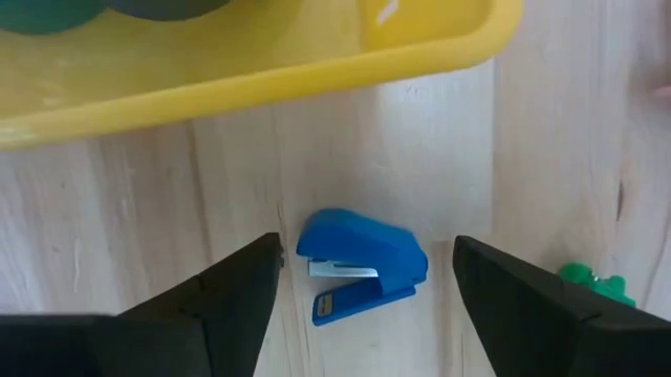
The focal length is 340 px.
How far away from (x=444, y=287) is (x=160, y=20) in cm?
11.6

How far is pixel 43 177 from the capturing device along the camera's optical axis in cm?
10.9

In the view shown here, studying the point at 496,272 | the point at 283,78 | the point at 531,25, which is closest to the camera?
the point at 283,78

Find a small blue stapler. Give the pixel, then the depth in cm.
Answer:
(362, 263), 10.2 cm

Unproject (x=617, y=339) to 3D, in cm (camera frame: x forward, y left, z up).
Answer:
(5.1, -4.3, -2.3)

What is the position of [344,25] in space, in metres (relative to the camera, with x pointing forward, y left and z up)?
(0.102, -0.003, 0.050)

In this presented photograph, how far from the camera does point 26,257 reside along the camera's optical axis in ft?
0.373

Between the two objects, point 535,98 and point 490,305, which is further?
point 535,98

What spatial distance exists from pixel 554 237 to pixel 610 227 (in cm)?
1.9

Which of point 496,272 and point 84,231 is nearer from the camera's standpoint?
point 496,272

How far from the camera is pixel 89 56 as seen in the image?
0.102 m

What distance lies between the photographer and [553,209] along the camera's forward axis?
112 mm

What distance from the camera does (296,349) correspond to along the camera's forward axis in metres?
0.121

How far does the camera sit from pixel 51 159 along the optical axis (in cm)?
10.8

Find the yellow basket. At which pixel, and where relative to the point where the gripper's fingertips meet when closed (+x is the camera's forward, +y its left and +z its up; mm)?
(242, 63), offset (-6, 39, 57)

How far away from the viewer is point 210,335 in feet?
0.200

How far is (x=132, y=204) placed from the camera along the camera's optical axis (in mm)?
111

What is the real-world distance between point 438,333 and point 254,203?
0.079 m

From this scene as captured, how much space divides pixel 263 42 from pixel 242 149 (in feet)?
0.109
